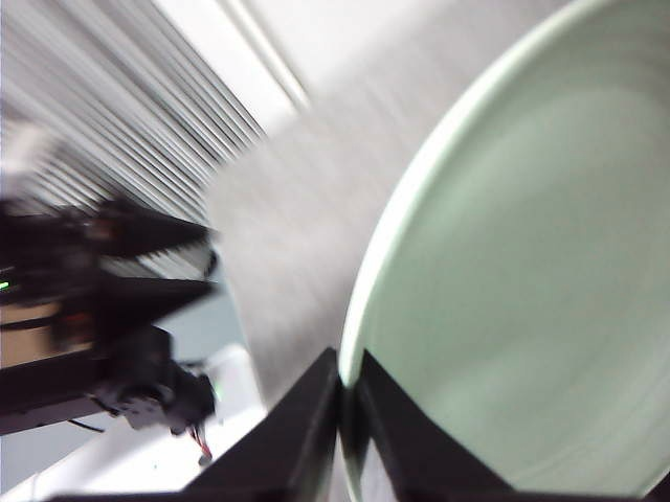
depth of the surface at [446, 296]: 14 centimeters.
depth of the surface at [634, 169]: 16 centimeters.
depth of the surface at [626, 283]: 19 centimeters.
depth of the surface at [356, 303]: 10 centimeters.
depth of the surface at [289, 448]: 8 centimeters.
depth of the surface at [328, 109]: 73 centimeters.
